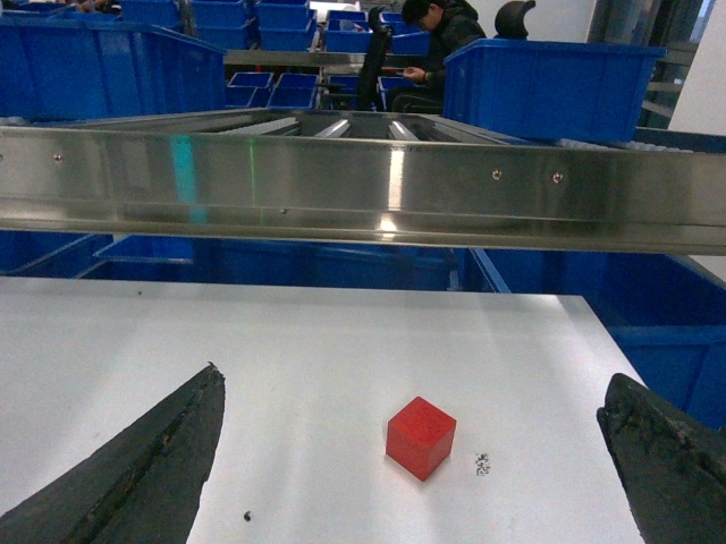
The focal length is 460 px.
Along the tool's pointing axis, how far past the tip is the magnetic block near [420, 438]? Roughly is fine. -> 5 in
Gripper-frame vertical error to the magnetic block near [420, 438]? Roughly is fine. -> down 7 in
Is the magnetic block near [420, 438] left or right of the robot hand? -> right
